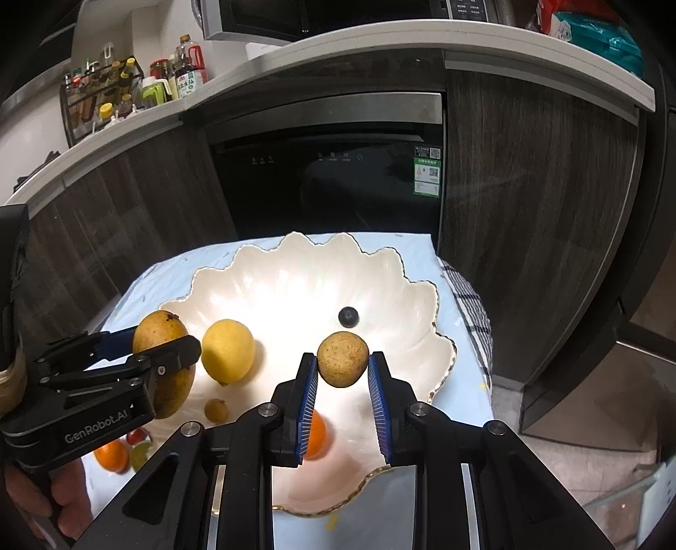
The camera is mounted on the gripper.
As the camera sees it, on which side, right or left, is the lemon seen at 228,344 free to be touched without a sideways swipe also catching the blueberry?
left

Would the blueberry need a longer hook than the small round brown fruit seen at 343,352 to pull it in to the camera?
yes

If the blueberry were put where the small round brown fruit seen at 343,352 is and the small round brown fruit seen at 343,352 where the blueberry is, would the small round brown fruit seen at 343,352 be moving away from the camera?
yes

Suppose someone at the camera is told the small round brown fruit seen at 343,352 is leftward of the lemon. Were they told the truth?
no

